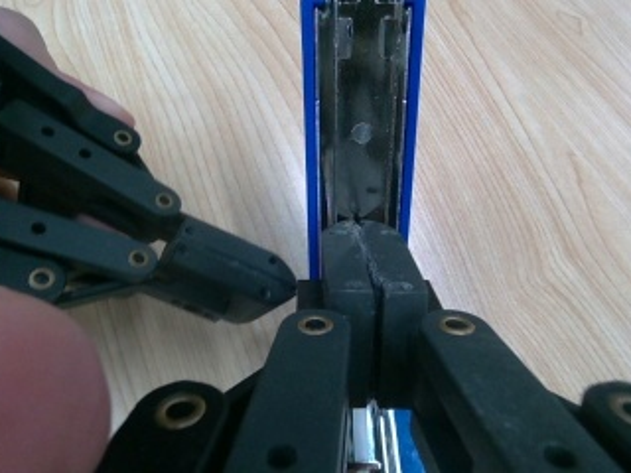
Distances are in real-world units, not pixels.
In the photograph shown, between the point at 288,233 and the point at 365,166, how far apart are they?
83 millimetres

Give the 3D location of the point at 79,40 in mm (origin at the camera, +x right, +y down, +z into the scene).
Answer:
(-127, -106, 232)

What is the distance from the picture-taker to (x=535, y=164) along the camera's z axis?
198 millimetres

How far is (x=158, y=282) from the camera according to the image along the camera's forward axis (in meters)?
0.117

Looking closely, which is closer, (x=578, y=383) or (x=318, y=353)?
(x=318, y=353)

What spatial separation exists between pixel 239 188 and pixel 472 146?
11.1cm

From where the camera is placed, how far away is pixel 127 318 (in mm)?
167

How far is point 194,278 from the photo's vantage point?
0.391 ft

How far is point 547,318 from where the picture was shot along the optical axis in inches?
6.55

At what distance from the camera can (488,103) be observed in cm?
21.4

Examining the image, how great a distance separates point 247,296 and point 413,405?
0.197 feet

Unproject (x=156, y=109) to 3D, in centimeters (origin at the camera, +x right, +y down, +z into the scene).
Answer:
(-7.8, -6.3, 21.2)

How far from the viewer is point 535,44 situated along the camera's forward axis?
0.232 m

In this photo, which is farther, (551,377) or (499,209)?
(499,209)

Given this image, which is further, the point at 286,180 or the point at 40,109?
the point at 286,180

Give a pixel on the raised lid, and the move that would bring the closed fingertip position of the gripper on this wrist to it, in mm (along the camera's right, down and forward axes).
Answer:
(361, 109), offset (0, -38, -12)

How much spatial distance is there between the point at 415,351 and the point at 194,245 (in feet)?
0.232

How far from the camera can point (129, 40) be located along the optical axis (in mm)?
233
